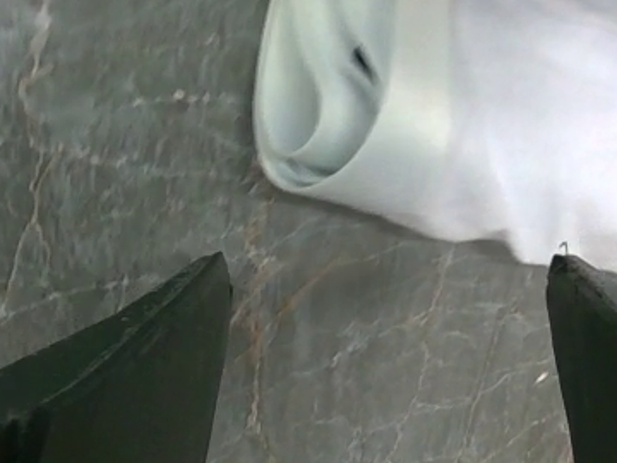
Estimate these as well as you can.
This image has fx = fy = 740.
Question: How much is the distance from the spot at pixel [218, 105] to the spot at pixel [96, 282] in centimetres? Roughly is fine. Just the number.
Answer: 4

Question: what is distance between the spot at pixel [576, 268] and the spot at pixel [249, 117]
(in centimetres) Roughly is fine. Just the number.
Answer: 8

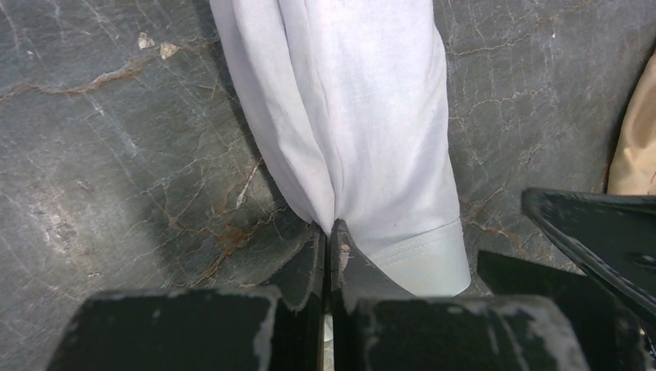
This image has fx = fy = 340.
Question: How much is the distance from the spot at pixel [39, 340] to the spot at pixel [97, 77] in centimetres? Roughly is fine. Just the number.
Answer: 9

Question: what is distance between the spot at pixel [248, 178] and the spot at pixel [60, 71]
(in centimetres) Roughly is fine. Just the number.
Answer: 7

